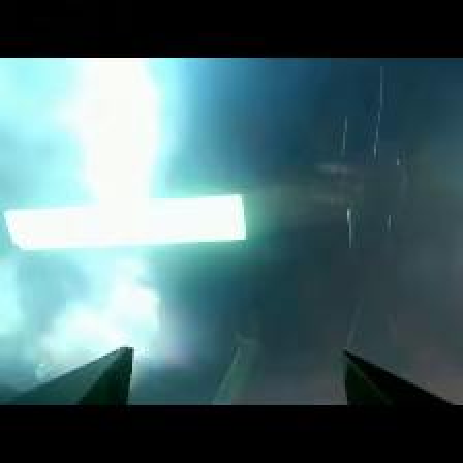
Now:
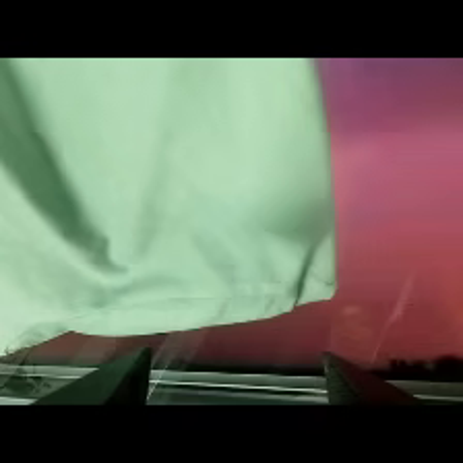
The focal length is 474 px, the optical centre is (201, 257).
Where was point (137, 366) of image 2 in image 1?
on the gripper
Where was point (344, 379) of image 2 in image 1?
on the gripper
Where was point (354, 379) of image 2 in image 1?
on the gripper
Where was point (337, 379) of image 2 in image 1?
on the gripper
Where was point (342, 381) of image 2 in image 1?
on the gripper
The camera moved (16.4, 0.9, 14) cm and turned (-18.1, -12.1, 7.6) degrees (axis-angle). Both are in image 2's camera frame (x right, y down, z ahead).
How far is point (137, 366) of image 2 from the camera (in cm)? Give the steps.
In image 1: it moves with the camera, so can't triangulate
Estimated depth: about 14.6 cm
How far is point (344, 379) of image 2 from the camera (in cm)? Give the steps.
In image 1: it moves with the camera, so can't triangulate
Estimated depth: about 14.0 cm
